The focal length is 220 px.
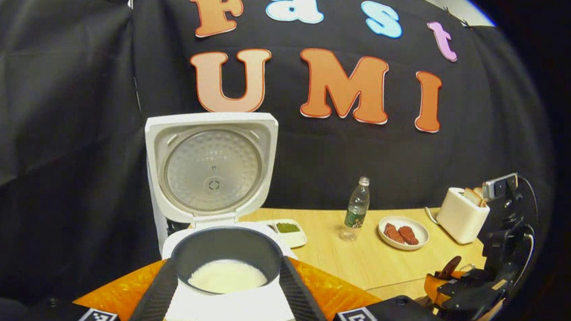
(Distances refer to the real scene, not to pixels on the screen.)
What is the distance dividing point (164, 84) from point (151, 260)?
1011 mm

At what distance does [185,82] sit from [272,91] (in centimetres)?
37.4

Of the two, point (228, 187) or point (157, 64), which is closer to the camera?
point (228, 187)

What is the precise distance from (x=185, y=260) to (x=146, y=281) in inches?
12.65

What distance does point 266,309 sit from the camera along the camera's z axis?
20.5cm

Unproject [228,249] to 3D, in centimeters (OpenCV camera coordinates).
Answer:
(-11.9, 22.9, 44.1)

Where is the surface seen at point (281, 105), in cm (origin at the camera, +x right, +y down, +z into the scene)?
(-0.8, -23.2, 80.2)

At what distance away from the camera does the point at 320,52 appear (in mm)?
732

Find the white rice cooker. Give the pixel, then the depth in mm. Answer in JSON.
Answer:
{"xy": [226, 318], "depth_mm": 182}

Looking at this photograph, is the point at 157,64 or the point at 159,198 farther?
the point at 157,64

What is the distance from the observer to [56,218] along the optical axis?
34.4 cm

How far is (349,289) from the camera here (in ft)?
0.318

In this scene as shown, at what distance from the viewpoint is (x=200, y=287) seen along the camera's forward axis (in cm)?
33.9

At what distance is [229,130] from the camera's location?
0.366 metres

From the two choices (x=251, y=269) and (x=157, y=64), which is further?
(x=157, y=64)

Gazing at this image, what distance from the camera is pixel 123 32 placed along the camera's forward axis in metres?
0.609

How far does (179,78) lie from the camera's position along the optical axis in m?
0.790

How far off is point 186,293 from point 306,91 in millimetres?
777
